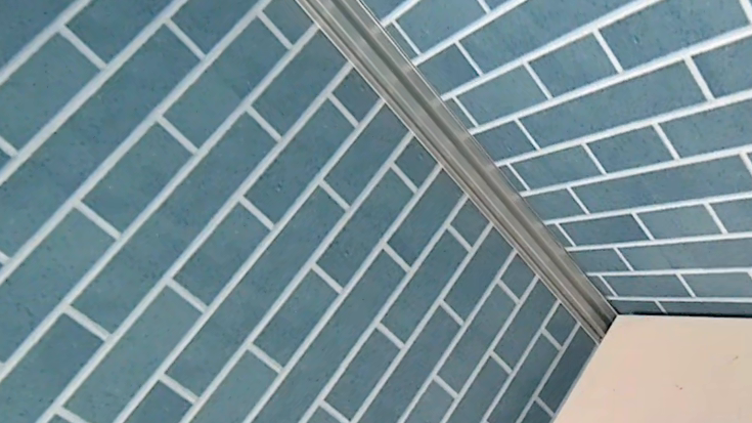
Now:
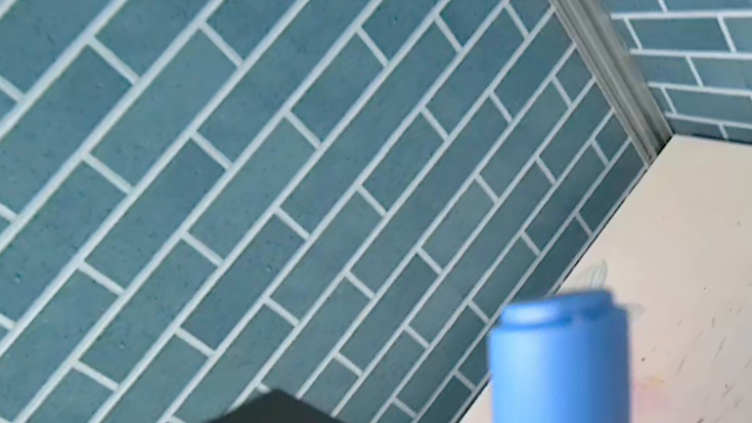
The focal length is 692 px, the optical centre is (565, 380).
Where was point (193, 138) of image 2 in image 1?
[161, 380]
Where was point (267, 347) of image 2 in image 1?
out of view
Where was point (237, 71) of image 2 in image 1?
[202, 316]
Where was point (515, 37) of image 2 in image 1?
[459, 252]
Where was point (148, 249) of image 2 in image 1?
out of view
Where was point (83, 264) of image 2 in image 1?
out of view
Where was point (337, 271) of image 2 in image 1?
out of view
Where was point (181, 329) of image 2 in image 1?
out of view
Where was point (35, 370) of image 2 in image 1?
out of view
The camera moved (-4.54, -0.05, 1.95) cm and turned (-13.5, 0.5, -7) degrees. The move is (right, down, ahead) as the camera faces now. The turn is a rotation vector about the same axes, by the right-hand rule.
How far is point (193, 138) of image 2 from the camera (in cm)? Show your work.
In image 1: (161, 380)
Lens distortion: small, but non-square pixels can throw off triangulation
Estimated depth ~ 54.3 cm
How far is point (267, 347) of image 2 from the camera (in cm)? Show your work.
In image 1: out of view, so can't triangulate
Estimated depth ~ 63.1 cm
